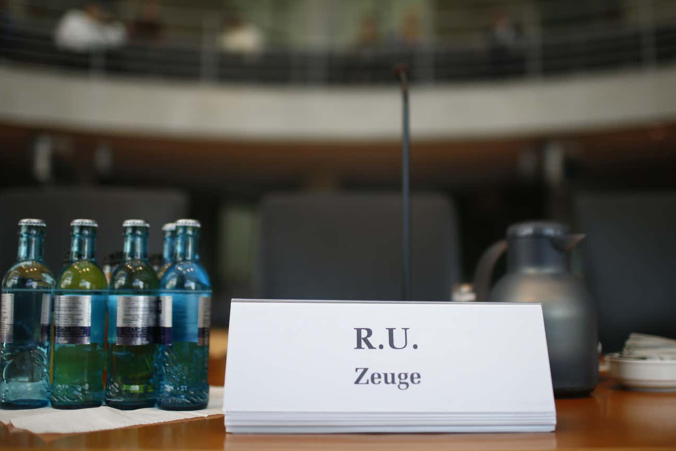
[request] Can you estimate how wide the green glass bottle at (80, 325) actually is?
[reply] 5.2cm
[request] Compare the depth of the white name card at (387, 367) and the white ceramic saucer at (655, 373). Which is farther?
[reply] the white ceramic saucer
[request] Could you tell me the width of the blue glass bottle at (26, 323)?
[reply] 5.1cm
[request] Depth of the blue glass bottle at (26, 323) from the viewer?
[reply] 100.0cm
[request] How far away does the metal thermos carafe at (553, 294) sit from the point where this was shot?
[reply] 106.2cm
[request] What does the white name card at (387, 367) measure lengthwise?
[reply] 30.5cm
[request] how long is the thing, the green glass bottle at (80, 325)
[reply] 19.4cm
